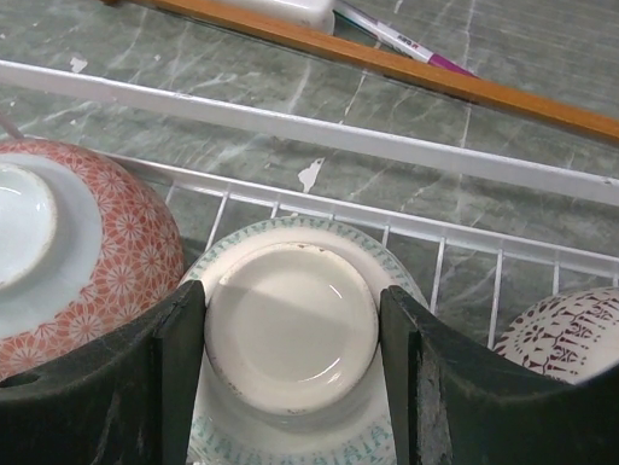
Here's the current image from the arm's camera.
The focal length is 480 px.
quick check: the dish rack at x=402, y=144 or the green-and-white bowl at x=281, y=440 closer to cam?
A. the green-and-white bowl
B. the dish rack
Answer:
A
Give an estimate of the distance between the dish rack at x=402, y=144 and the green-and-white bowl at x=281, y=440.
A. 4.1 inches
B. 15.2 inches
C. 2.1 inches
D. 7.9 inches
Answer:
A
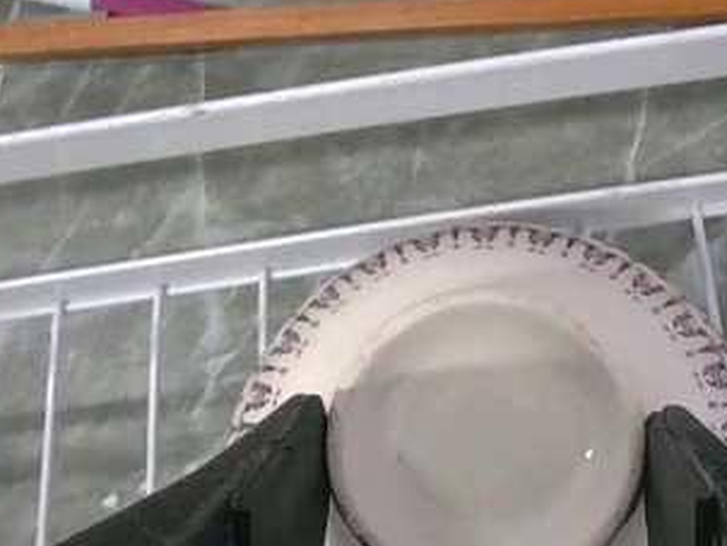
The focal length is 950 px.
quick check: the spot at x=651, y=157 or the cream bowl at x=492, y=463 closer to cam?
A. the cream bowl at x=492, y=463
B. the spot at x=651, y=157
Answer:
A
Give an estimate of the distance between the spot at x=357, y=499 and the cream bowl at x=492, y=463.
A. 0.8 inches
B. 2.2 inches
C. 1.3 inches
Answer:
A
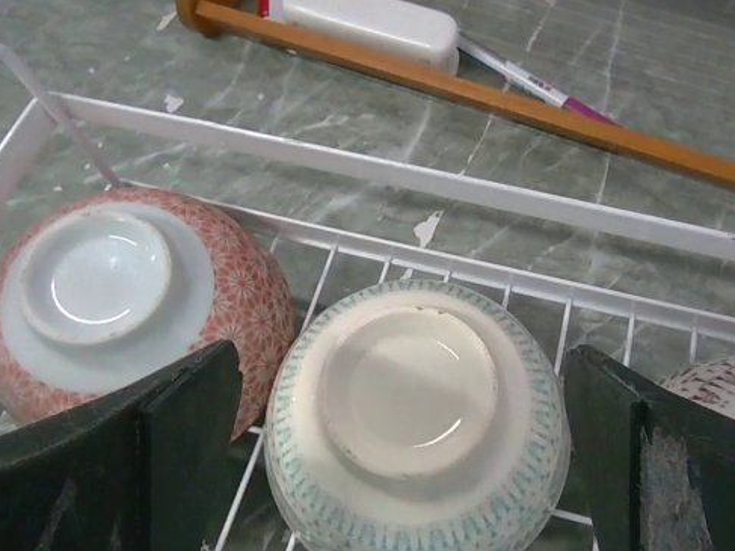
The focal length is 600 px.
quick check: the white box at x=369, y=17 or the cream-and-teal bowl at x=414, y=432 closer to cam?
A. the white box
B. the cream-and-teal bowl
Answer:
B
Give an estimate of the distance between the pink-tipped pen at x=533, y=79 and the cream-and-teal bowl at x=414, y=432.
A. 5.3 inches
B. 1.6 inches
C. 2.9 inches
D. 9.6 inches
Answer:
D
